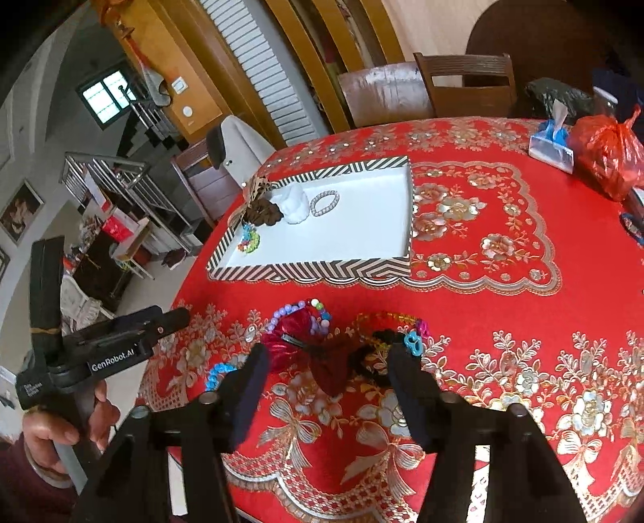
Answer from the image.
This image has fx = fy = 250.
### Camera-to-point at 236,392 range?
1. 4.0 cm
2. 35.9 cm
3. 8.3 cm
4. 17.3 cm
3

### Depth of the point at 211,287 from the viewer?
1. 60.6 cm
2. 87.5 cm
3. 29.1 cm
4. 42.0 cm
4

### Depth to the red bow at pixel 298,322, please.
1. 65.4 cm
2. 27.5 cm
3. 42.4 cm
4. 100.7 cm
2

